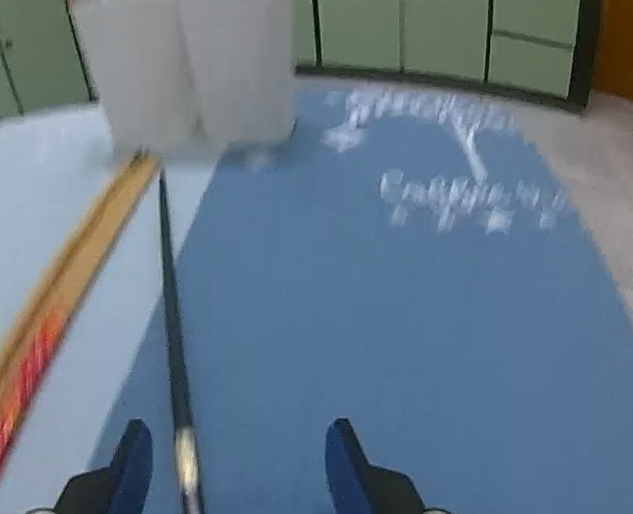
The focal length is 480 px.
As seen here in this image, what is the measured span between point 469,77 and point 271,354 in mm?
2036

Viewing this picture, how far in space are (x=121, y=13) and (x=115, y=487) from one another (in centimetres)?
29.5

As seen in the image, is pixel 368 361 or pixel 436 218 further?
pixel 436 218

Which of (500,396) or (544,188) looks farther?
(544,188)

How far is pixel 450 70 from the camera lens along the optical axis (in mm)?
1921

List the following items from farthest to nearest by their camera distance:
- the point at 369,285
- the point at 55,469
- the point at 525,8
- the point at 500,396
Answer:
the point at 525,8
the point at 369,285
the point at 500,396
the point at 55,469

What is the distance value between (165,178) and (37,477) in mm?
209

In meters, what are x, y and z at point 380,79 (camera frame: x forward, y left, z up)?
(2.029, -0.303, 0.790)

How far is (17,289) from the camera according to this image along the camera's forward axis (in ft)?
0.716

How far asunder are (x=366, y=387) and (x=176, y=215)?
0.153 meters

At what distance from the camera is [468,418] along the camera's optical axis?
159 mm

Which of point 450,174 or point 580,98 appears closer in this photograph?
point 450,174

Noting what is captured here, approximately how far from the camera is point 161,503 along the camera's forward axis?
13.3cm

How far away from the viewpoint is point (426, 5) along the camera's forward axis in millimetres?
1766

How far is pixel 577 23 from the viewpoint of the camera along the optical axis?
5.223ft

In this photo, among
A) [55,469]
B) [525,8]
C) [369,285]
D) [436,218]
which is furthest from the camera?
[525,8]

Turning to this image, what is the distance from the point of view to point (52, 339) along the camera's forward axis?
7.21 inches

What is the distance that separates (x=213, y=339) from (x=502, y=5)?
2000 mm

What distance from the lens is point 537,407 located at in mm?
161

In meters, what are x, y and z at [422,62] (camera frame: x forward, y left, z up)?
(1.936, -0.478, 0.846)

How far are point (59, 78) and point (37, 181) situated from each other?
69.04 inches

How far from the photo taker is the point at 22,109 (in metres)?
1.509

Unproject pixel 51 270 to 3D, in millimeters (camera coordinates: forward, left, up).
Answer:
(216, 133, -4)
